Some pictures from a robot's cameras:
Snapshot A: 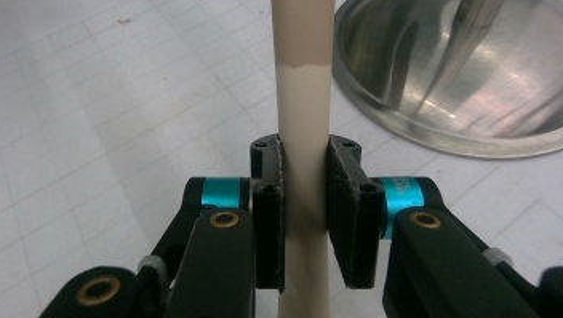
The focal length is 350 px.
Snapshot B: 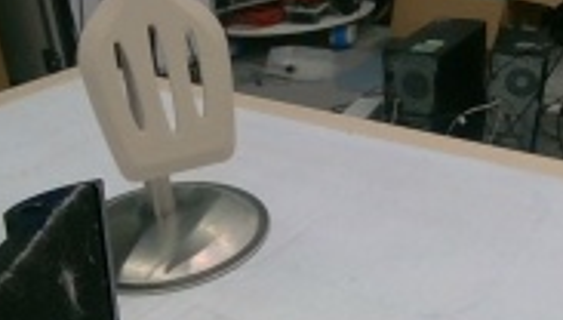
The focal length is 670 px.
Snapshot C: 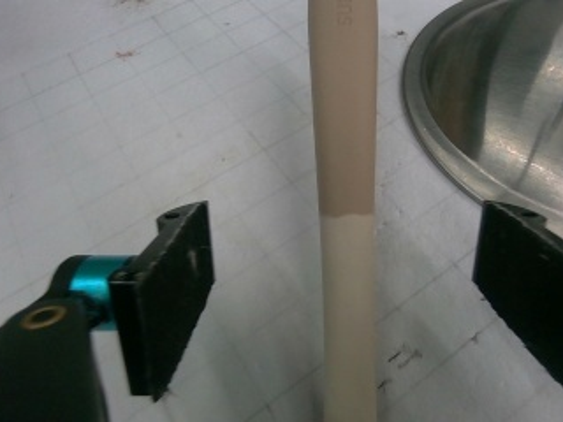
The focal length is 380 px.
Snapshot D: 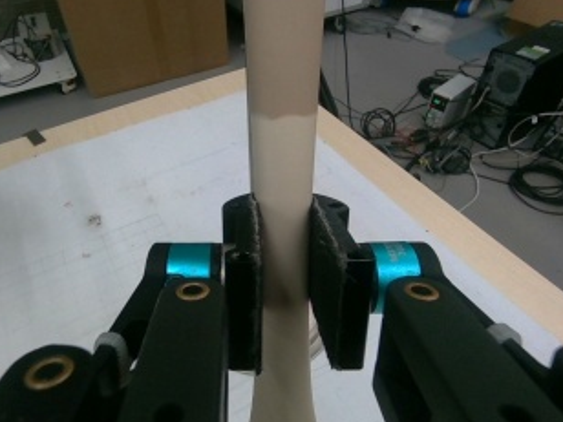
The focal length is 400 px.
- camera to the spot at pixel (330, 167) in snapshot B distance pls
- 54.0 cm
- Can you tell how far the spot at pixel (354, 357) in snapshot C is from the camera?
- 9.5 cm
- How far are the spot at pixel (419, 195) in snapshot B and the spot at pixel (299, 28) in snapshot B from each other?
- 274.2 cm
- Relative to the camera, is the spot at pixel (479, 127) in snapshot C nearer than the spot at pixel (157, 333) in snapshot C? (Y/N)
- N
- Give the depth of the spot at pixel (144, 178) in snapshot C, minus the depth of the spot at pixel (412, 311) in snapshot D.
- 9.1 cm
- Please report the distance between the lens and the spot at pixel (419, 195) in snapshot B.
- 48.0 cm
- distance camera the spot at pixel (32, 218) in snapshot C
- 15.4 cm
